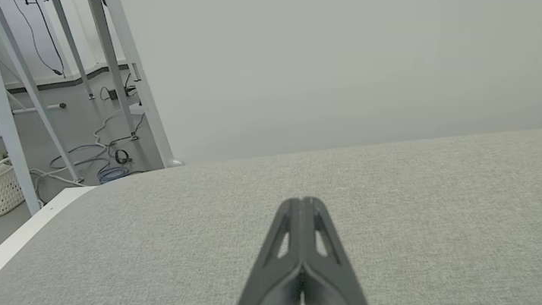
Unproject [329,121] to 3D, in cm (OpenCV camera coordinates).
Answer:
(11.6, -6.0, 72.8)

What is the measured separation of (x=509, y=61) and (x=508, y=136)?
23.7 cm

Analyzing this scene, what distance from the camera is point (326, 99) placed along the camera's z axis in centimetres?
70.9

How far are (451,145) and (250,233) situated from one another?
27.4cm

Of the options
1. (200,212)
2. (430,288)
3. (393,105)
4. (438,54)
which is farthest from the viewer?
(393,105)

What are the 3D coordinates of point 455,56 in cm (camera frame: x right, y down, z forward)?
(31.5, -16.4, 62.9)

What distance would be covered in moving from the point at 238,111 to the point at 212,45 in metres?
0.132

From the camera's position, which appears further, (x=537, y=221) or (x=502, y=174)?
(x=502, y=174)

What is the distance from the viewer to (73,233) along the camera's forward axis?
419mm

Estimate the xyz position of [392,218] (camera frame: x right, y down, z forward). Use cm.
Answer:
(11.0, 5.8, 32.4)

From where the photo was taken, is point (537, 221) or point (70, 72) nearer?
point (537, 221)

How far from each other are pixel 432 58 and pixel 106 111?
202.1 cm

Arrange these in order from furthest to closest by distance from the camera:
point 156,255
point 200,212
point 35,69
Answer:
point 35,69, point 200,212, point 156,255

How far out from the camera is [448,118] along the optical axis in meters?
0.681

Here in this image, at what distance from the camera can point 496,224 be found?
0.960 feet

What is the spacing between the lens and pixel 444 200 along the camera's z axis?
334mm

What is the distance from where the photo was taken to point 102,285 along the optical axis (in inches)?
12.66

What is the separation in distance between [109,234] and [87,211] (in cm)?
8.9

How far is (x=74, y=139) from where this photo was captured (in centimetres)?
190.6

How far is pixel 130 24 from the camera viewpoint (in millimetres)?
710

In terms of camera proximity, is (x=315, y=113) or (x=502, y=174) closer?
(x=502, y=174)

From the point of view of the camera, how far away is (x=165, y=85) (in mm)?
756

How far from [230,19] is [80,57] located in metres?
2.400
